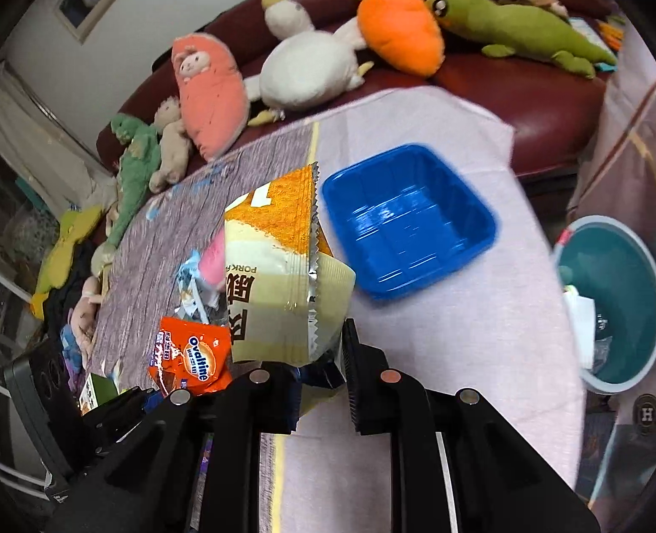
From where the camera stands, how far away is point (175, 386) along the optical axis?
0.495ft

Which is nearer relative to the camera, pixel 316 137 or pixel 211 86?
pixel 316 137

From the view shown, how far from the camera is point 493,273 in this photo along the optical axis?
195mm

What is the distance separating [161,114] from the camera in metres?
0.74

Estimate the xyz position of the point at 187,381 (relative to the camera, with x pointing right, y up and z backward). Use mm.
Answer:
(-101, -83, -154)

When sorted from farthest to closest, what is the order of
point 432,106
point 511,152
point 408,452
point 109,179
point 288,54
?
point 109,179 > point 288,54 > point 511,152 > point 432,106 > point 408,452

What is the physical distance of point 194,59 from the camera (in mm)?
574

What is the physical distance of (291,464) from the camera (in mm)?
184

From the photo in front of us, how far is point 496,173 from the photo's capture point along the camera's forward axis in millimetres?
236

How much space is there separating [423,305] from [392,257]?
5.7 cm

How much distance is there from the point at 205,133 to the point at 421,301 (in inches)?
32.03

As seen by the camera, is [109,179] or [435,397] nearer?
[435,397]

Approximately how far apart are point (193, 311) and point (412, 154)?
0.952 feet

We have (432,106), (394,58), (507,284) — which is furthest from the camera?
(394,58)

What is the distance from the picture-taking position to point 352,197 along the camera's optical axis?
10.42 inches

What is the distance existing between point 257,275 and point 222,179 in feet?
1.52

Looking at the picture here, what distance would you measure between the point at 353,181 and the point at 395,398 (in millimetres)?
222

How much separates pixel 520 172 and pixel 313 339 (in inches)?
20.26

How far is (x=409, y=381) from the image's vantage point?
7.2 centimetres

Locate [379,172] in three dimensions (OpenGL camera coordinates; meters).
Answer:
(0.053, 0.096, -0.251)

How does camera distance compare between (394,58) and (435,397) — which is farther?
(394,58)

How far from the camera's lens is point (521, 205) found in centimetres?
20.8

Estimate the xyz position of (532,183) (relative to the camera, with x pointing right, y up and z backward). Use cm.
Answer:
(44.6, 17.8, -41.3)
